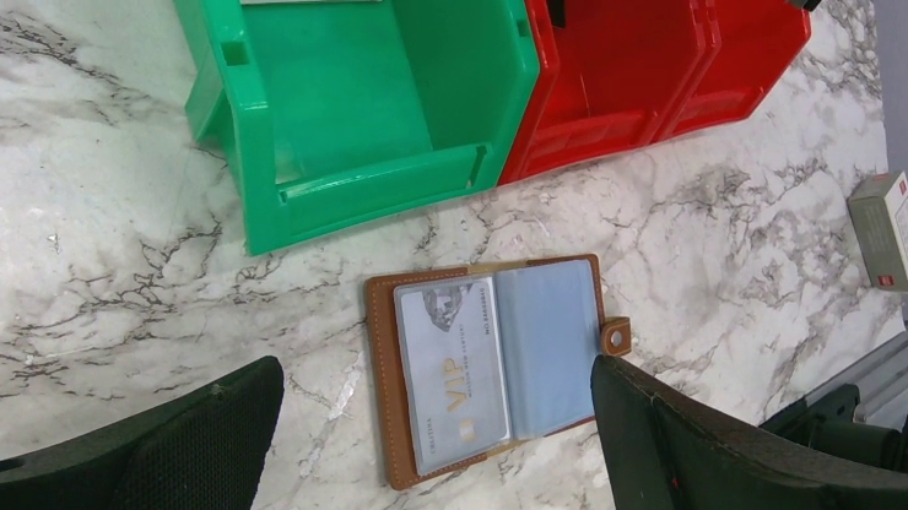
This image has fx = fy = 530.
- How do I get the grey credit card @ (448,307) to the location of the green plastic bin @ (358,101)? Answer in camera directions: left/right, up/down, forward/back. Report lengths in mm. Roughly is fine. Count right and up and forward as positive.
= [-42, +98, -20]
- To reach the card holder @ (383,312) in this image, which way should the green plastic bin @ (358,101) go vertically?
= down
